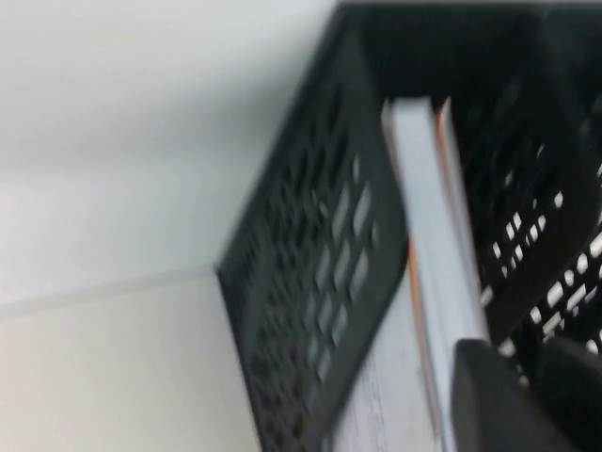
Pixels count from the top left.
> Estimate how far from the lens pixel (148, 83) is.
approximately 8.8 inches
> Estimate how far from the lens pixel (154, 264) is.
approximately 16.8 inches
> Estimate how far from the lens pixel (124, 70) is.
approximately 8.4 inches
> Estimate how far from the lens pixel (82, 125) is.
approximately 9.4 inches
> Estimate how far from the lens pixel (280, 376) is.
approximately 14.0 inches
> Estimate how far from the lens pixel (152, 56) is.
approximately 8.3 inches
